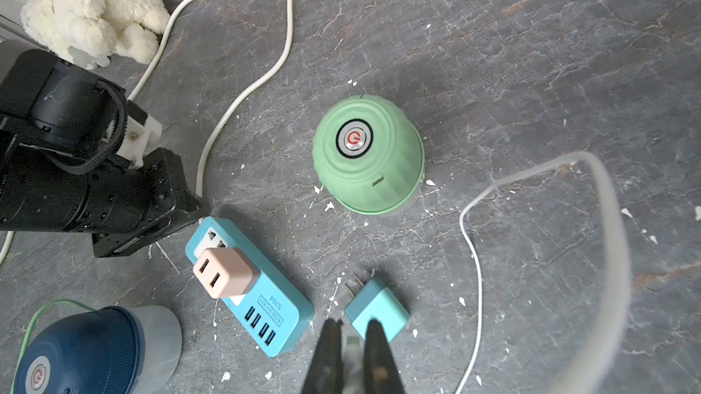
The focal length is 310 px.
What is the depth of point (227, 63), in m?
0.46
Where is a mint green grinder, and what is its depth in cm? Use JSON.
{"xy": [367, 142], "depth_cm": 23.1}
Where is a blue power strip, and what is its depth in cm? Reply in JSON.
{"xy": [274, 311], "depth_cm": 30.2}
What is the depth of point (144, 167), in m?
0.31
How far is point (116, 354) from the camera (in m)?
0.28
